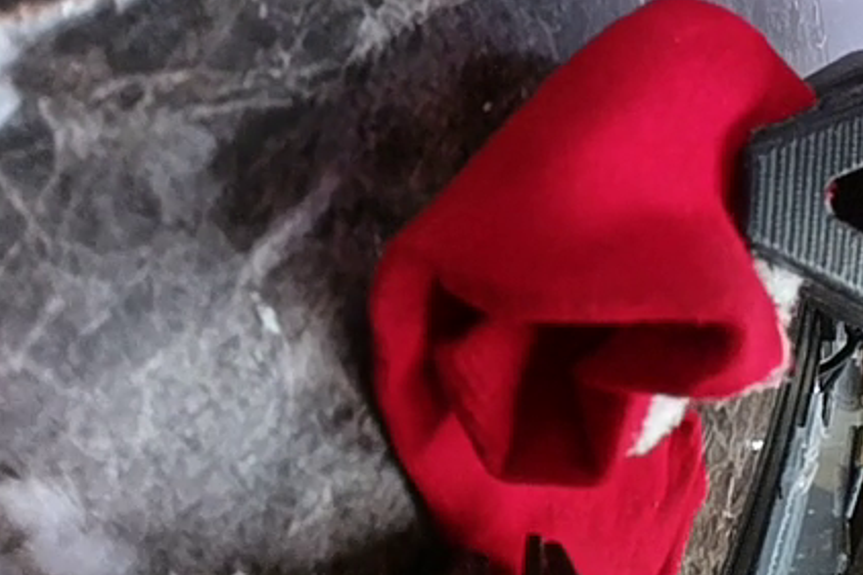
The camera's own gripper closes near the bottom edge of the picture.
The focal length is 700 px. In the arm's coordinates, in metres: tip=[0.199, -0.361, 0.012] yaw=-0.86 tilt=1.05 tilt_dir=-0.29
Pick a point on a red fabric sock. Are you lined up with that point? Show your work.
Red fabric sock: pixel (575, 283)
Spot straight below the gripper: (484, 560)
Error right in the picture ≈ -0.008 m (as if seen from straight overhead; perspective puts the point's pixel right of the landing spot)
Error up in the picture ≈ 0.041 m
Picture right, in the arm's axes = (cos(yaw), sin(yaw)) = (cos(-0.86), sin(-0.86)) = (0.652, -0.758)
Picture up, in the arm's axes = (-sin(yaw), cos(yaw)) = (0.758, 0.652)
Move = error right * picture right + error up * picture up = -0.008 * (0.652, -0.758) + 0.041 * (0.758, 0.652) = (0.026, 0.033) m
Goal = tip + move = (0.199, -0.361) + (0.026, 0.033) = (0.225, -0.328) m
Length of the move = sqrt(0.026^2 + 0.033^2) = 0.042 m
Lined up (within 0.02 m)? 0.042 >= 0.02, so no
